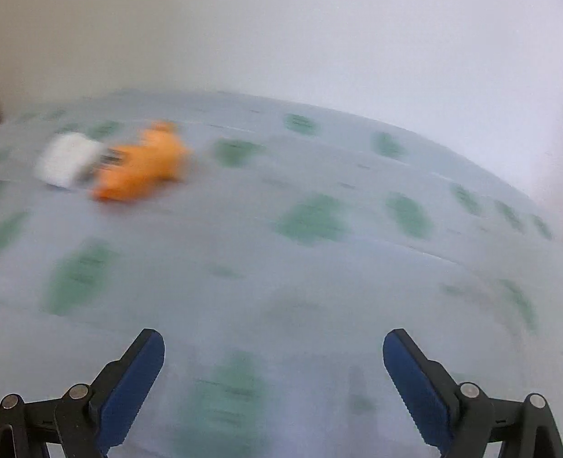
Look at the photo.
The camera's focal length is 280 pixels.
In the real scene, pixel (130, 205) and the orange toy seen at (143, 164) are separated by 3 cm, point to point.
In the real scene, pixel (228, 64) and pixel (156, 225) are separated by 32 cm, point to point.
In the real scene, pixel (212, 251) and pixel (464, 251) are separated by 22 cm, point to point.
